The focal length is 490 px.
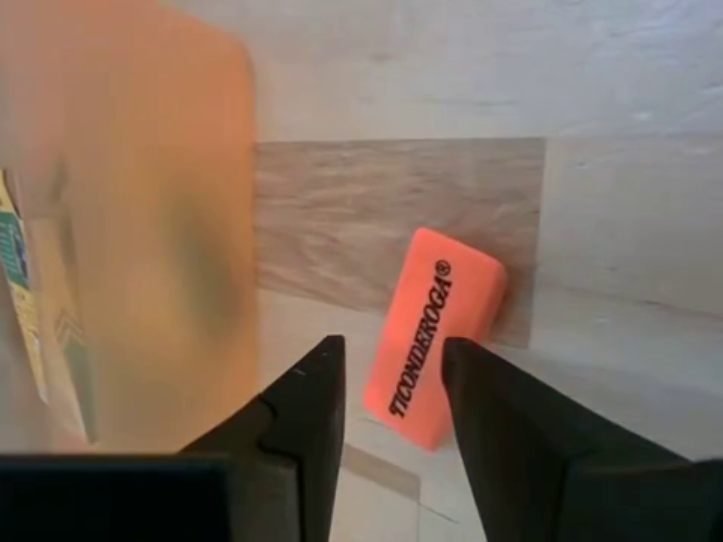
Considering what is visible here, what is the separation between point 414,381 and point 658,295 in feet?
0.18

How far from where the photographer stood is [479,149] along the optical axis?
0.10 meters

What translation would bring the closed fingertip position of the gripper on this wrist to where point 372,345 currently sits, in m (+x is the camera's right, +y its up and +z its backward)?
(-0.005, -0.001, -0.024)

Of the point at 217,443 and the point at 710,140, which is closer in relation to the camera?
the point at 217,443

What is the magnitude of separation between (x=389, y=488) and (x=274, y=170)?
9.8 centimetres

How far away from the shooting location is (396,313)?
0.377ft

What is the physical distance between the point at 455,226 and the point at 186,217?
0.09 m

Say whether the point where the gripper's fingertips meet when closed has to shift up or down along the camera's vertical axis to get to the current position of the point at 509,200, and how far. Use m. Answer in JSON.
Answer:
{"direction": "up", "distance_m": 0.034}

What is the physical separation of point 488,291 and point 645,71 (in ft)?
0.16

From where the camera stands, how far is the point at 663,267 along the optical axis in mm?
90

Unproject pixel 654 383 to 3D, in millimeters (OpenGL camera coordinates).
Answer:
(57, -22, -95)

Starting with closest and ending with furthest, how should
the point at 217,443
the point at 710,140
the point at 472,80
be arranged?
1. the point at 217,443
2. the point at 710,140
3. the point at 472,80

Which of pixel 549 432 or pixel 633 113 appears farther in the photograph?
pixel 633 113

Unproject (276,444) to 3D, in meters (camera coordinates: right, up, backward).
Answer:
(-0.011, -0.022, -0.060)

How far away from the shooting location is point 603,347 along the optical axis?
0.325ft

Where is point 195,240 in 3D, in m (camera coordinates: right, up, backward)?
(-0.053, 0.010, -0.155)

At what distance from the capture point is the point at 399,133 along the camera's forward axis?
0.379 ft

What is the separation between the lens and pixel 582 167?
94 mm

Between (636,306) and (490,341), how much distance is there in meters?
0.03

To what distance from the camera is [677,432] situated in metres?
0.10

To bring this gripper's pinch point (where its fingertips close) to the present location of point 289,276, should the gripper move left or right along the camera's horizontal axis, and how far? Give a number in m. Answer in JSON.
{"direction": "left", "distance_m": 0.030}

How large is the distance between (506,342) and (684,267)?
0.124 feet

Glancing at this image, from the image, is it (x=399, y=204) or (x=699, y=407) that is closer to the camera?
(x=699, y=407)

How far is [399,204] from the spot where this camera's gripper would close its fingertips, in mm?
37

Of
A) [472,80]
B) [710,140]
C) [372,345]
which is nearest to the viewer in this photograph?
[710,140]

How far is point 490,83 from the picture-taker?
0.10m

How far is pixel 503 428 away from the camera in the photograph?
0.07m
